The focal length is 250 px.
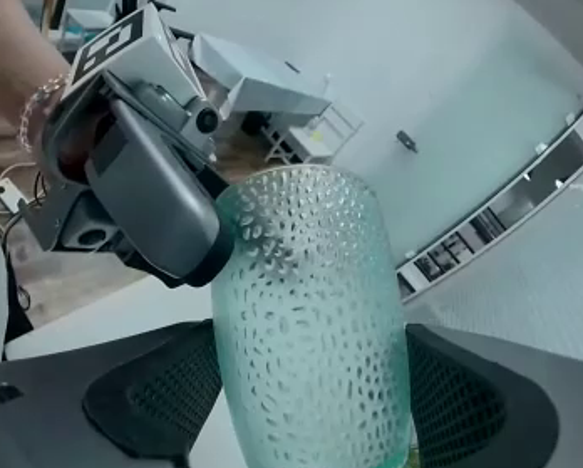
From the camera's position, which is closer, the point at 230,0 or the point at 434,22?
the point at 434,22

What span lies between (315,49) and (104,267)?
2528 mm

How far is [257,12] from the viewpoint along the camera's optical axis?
230.4 cm

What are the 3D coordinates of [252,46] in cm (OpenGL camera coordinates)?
(-49.5, 217.0, -247.2)

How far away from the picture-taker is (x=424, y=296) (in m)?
1.263

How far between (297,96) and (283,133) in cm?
69.9

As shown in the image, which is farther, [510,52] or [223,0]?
[223,0]

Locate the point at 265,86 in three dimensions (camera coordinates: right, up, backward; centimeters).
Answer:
(-18.7, 98.5, -152.7)

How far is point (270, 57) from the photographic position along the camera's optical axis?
2102 millimetres

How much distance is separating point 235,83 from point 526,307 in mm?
1766

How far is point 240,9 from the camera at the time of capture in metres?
2.272

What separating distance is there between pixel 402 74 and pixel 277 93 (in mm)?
1122

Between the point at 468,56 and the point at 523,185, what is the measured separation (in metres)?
3.974

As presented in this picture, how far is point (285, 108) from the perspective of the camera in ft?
6.282

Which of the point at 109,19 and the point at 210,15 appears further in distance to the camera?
the point at 210,15

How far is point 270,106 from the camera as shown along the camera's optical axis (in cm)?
177.1

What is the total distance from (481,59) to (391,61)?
76.7 cm

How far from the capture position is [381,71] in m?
1.875

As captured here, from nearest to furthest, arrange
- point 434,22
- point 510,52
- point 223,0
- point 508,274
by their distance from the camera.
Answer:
point 508,274
point 510,52
point 434,22
point 223,0

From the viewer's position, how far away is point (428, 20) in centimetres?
149.8

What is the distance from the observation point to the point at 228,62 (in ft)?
4.481

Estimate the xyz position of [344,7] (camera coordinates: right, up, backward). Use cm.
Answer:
(48.0, 214.5, -182.1)

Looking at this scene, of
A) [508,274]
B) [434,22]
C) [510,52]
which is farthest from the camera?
[434,22]
